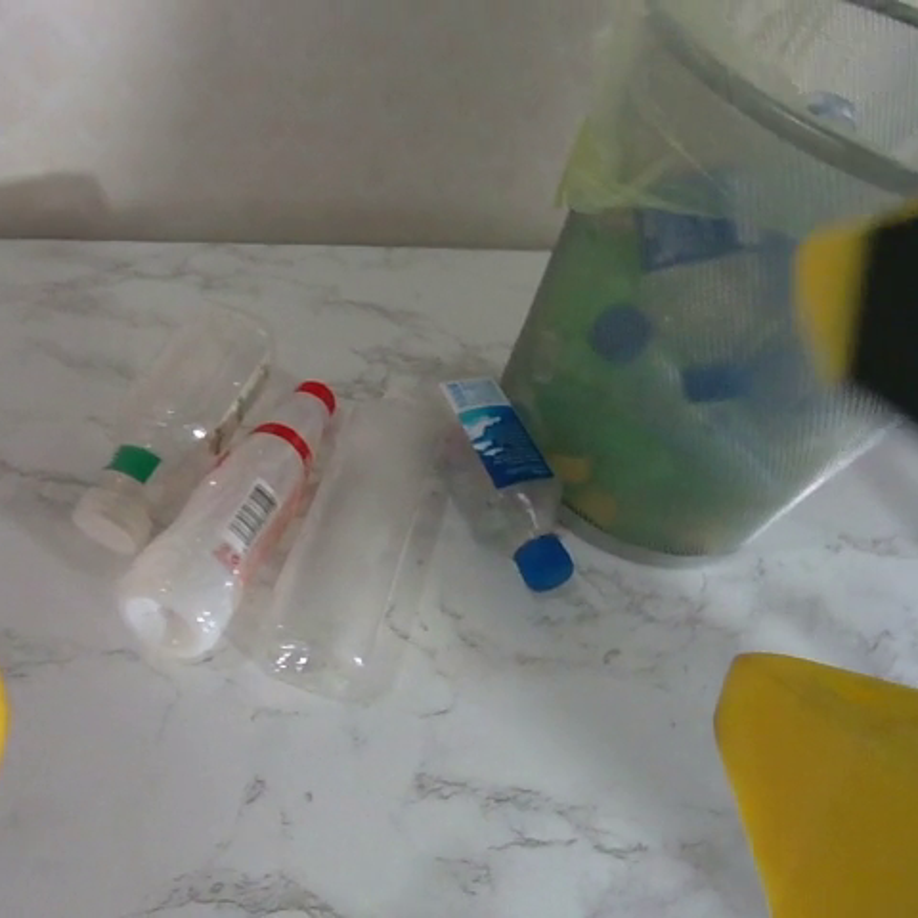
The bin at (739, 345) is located 336mm from the end effector's fingertips.
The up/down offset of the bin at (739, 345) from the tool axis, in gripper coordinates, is 59mm down.
